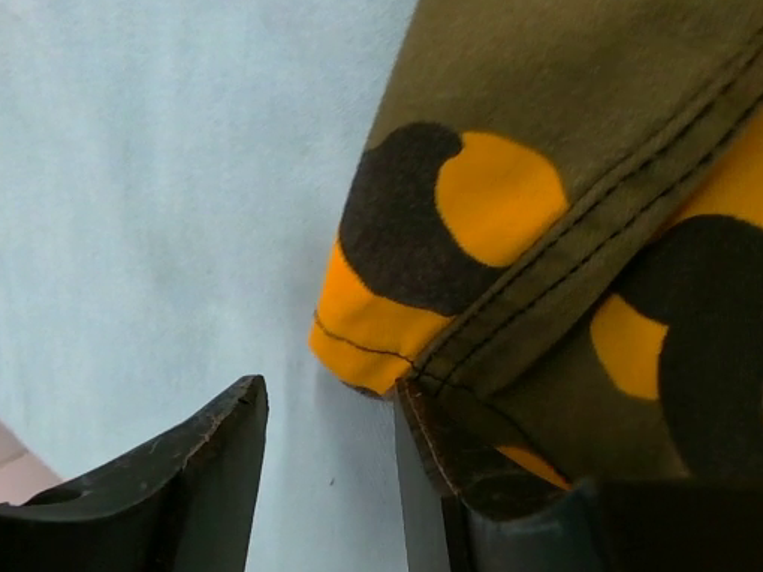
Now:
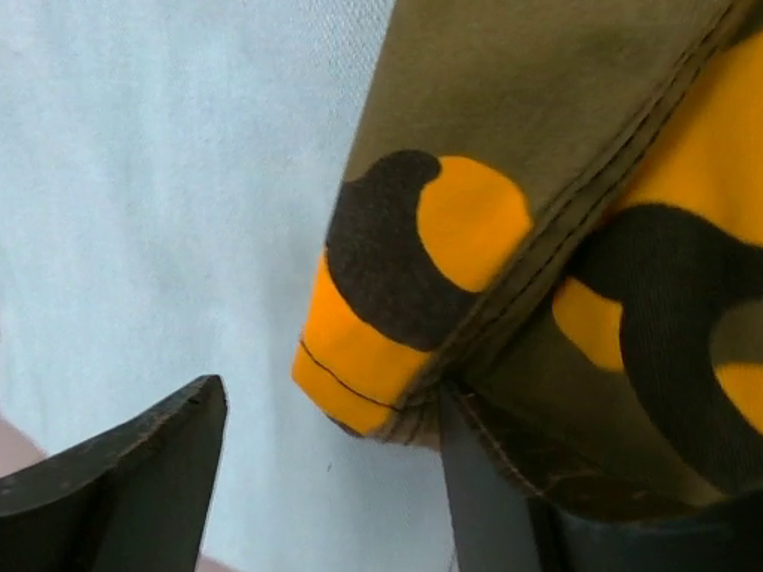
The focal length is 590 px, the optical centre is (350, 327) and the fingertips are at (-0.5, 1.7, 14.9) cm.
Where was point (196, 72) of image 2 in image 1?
[209, 45]
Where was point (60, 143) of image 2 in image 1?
[57, 117]
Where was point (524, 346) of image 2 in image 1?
[553, 369]
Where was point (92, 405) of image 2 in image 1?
[78, 399]
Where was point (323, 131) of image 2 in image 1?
[351, 116]
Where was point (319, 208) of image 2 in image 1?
[338, 202]
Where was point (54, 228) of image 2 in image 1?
[47, 210]
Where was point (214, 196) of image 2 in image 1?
[221, 184]
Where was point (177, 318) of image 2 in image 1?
[173, 313]
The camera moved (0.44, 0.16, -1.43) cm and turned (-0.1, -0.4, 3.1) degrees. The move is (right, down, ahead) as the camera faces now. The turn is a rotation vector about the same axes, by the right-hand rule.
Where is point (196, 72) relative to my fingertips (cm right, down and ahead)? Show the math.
Same point in image 1: (209, 45)
Lens distortion: small
Corrected for the turn = (209, 45) rotated by (0.1, 0.4, -3.1) degrees = (198, 52)
Disparity in y = 52 − 72 = -20 px
Pixels from centre = 52 − 327 = -275 px
Depth = (focal length × move down − pixels from centre × move ahead) / disparity = (590 × 0.16 − (-275) × (-1.43)) / (-20) = (94.4 − 393.25) / (-20) = -298.85 / (-20) = 14.9 cm
Right of the camera = (x − centre x) × depth / focal length = (196 − 350) × 14.9 / 590 = -3.9 cm
Down from the camera = (y − centre y) × depth / focal length = (72 − 327) × 14.9 / 590 = -6.4 cm
Offset = (right, down, depth) − fingertips = (-3.9, -6.4, 14.9) − (-0.5, 1.7, 14.9) = (-3.4, -8.1, 0.0) cm
Would closing now pinch that exact spot? no
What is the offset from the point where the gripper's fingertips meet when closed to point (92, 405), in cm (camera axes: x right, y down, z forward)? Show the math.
Same point in image 1: (78, 399)
Lens distortion: small
Corrected for the turn = (78, 399) rotated by (0.1, 0.4, -3.1) degrees = (87, 412)
Disparity in y = 412 − 405 = 7 px, too small to triangulate
Depth by eye ≈ 25.3 cm
Right of the camera = (x − centre x) × depth / focal length = (92 − 350) × 25.3 / 590 = -11.1 cm
Down from the camera = (y − centre y) × depth / focal length = (405 − 327) × 25.3 / 590 = 3.3 cm
Offset = (right, down, depth) − fingertips = (-11.1, 3.3, 25.3) − (-0.5, 1.7, 14.9) = (-10.6, 1.6, 10.4) cm
Would closing now pinch that exact spot? no
